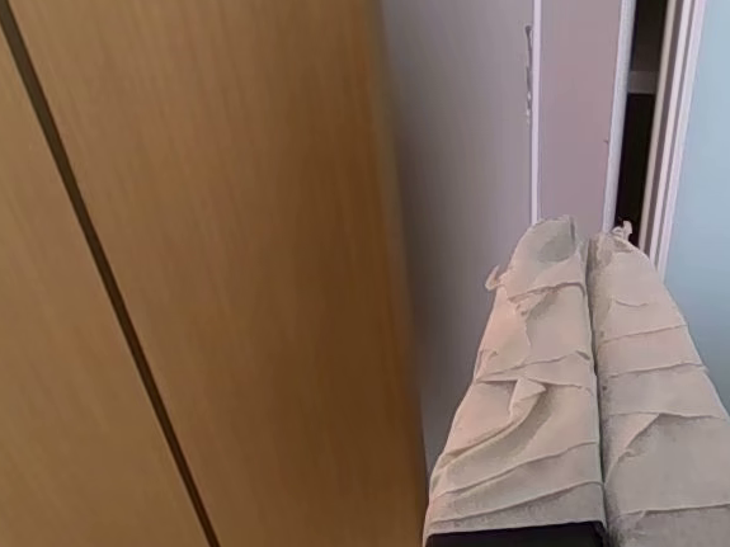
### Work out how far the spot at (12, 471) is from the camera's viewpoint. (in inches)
19.8 in

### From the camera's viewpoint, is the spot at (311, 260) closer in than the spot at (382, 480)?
yes

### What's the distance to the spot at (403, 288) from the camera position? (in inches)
16.0 in

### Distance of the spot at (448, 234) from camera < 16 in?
no

